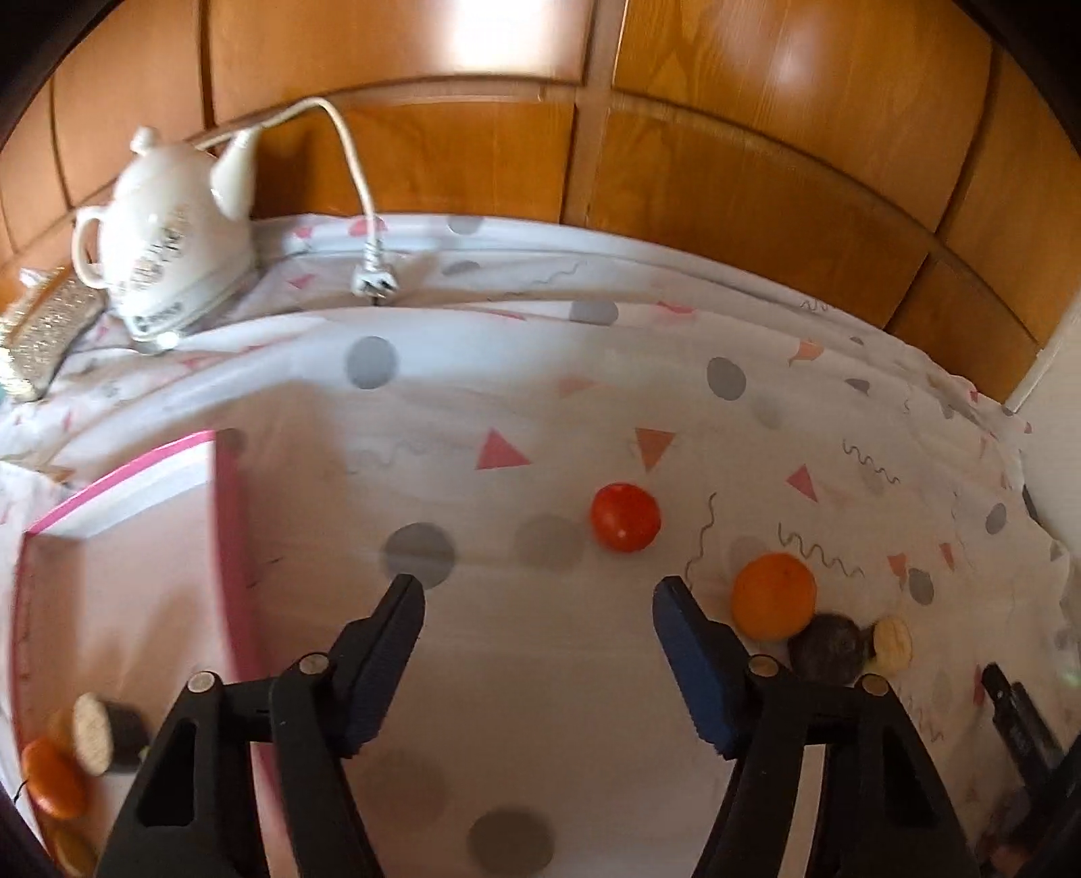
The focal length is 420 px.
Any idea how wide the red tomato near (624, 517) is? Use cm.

3.1 cm.

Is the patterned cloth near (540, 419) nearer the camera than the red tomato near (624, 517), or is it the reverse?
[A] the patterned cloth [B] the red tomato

B

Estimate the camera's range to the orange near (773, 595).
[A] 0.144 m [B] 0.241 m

A

